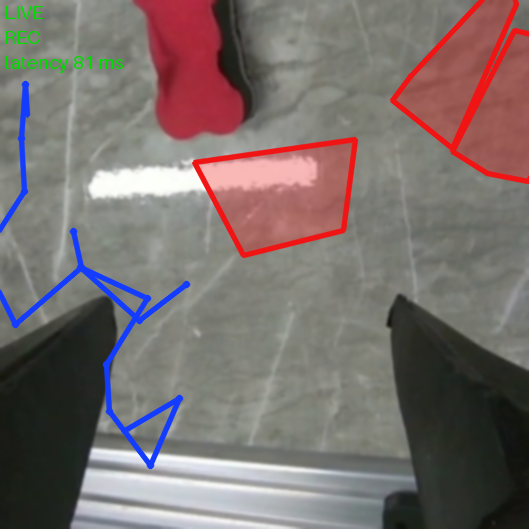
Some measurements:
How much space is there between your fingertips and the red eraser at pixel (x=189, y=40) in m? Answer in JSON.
{"value_m": 0.123}

